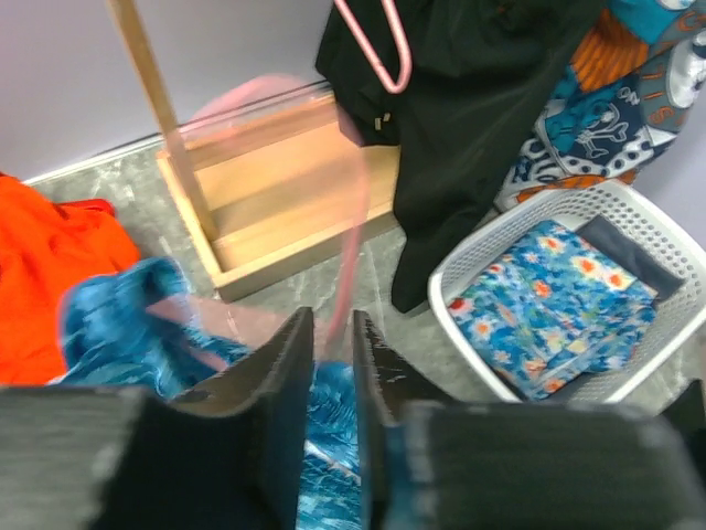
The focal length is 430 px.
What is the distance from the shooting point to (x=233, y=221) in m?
0.618

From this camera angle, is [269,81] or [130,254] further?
[269,81]

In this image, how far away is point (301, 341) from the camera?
113 mm

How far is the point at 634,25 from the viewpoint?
40.4cm

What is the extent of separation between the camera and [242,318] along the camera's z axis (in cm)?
55.8

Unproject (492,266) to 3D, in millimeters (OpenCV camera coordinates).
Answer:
(187, -2, 573)

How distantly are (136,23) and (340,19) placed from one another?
1.362ft

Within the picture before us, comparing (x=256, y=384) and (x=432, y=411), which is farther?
(x=256, y=384)

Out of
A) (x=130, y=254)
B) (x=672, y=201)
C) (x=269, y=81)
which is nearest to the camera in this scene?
(x=130, y=254)

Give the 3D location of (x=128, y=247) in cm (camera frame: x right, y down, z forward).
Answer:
(-26.4, -2.4, 50.9)

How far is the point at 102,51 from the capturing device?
558mm

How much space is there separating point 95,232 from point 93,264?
0.136 feet

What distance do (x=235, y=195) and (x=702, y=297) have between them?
0.635 metres

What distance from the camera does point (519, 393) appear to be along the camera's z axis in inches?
18.84

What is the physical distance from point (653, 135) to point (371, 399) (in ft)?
1.785

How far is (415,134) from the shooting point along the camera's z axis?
56.6cm

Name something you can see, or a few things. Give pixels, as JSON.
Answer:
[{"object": "pink hanger", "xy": [344, 260]}]

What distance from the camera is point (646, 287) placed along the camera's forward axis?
564mm
